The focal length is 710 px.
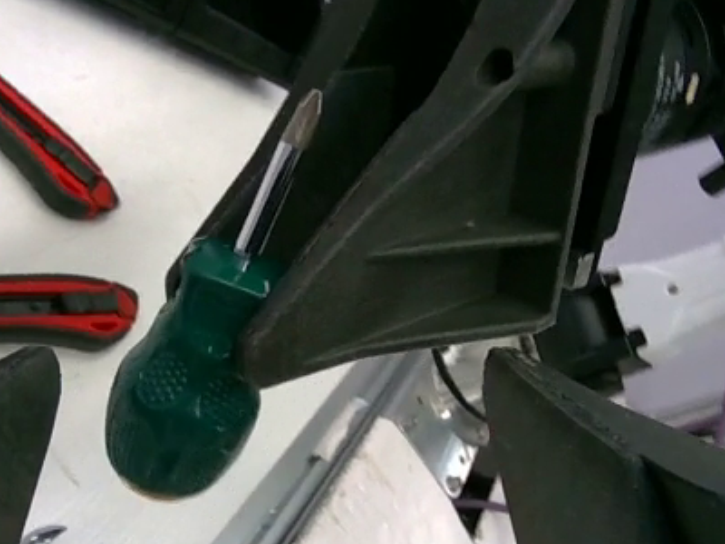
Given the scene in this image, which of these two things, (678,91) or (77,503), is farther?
(77,503)

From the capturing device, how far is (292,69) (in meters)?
0.577

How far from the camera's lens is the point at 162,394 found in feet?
0.474

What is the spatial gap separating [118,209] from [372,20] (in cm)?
29.0

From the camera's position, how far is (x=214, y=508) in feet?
1.265

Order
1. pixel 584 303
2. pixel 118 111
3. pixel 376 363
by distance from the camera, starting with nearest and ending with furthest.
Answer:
1. pixel 118 111
2. pixel 584 303
3. pixel 376 363

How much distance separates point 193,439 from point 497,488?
1.643 ft

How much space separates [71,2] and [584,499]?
1.576ft

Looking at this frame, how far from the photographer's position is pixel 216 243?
6.15 inches

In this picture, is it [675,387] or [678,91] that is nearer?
[678,91]

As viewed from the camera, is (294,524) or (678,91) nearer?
(678,91)

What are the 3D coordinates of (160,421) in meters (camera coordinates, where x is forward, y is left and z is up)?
(0.145, 0.043, -0.031)

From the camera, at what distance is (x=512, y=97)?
160 mm

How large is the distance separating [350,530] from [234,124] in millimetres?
312

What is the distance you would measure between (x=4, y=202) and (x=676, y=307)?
424 mm

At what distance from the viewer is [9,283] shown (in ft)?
1.073

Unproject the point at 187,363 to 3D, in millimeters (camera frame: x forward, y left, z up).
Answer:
(145, 37, -19)

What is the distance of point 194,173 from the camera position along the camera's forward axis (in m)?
0.489

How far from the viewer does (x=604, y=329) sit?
504mm

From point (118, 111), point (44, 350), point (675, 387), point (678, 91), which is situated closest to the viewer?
point (44, 350)

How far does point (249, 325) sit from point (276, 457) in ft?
1.024

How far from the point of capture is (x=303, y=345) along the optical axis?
146 millimetres

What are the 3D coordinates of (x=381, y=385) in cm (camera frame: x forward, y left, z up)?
(54.7, -1.4, -8.7)
